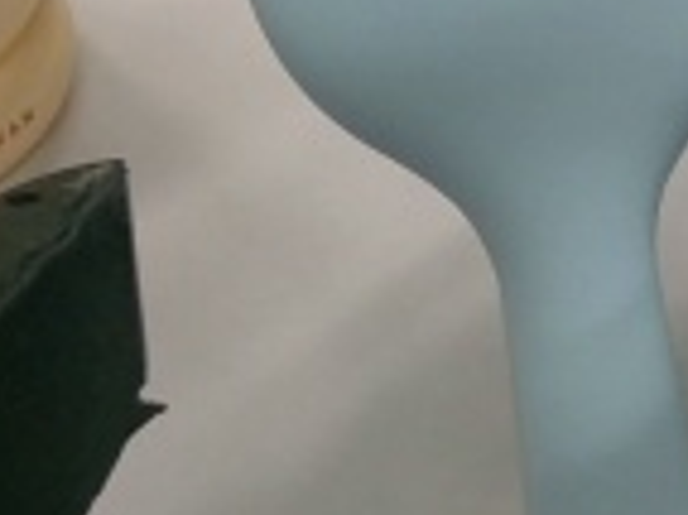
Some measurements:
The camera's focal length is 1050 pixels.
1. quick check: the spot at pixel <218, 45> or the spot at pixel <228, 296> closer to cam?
The spot at pixel <228, 296>
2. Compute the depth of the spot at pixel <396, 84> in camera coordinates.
About 12.8 centimeters
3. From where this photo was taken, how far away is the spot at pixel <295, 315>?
About 25.3 centimeters
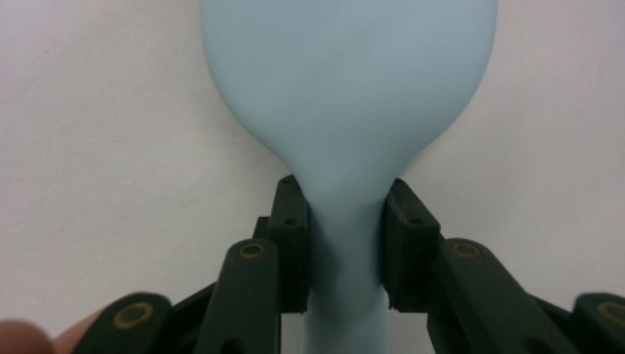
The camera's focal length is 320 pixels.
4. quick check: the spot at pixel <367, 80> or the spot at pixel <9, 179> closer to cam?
The spot at pixel <367, 80>
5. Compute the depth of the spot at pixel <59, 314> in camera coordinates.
About 11.3 centimeters
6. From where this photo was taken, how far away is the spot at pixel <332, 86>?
About 7.0 centimeters
